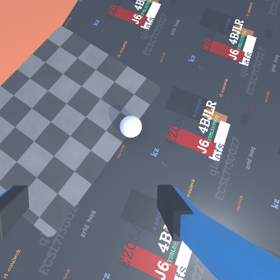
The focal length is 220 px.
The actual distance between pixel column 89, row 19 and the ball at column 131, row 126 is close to 12.1 inches.
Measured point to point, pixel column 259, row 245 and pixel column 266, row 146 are 7.5 inches apart.
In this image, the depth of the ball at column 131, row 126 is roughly 16.3 inches.
